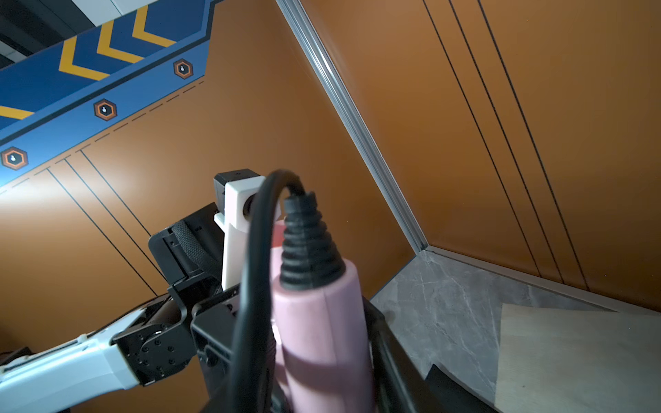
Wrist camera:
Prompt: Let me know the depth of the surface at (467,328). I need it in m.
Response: Around 0.475 m

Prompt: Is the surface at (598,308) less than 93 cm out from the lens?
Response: Yes

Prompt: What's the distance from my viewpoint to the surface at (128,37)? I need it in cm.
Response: Around 54.6 cm

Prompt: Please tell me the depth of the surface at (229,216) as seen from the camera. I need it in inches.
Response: Around 6.4 in

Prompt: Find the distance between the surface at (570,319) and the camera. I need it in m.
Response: Around 0.384 m

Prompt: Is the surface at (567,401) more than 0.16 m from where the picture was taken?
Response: Yes

